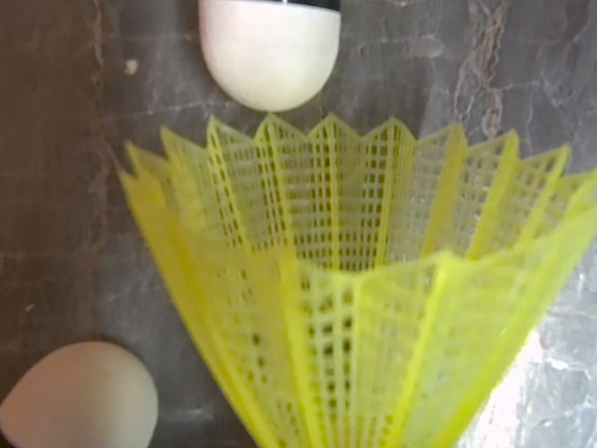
Depth reading at the surface at (313, 26)? Answer: about 0.085 m
Estimate how far from the lens the surface at (62, 259) is. Answer: about 0.113 m
Tell me how far into the scene the surface at (377, 135) sits, measured from the camera. Answer: about 0.107 m
How far is it from the surface at (67, 24) over to the surface at (62, 259)? Answer: about 0.048 m
Is the surface at (224, 25) nearer to the point the photo was taken from than the surface at (445, 46)? Reply YES or NO. Answer: YES
What is the depth value of the surface at (67, 24)? Answer: about 0.109 m
